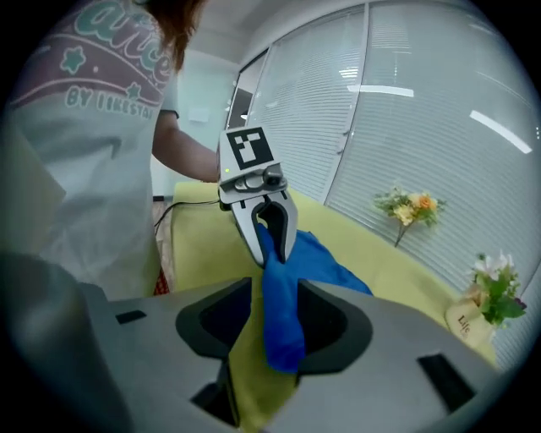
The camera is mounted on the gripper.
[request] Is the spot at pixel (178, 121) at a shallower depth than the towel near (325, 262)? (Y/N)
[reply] N
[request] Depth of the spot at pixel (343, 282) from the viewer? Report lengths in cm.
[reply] 17.0
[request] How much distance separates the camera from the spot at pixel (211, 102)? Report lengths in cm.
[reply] 143.8
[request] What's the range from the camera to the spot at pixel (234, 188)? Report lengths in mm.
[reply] 172
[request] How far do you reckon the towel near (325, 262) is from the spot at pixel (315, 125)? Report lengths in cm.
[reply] 73.7
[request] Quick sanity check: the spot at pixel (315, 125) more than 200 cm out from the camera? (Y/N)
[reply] N
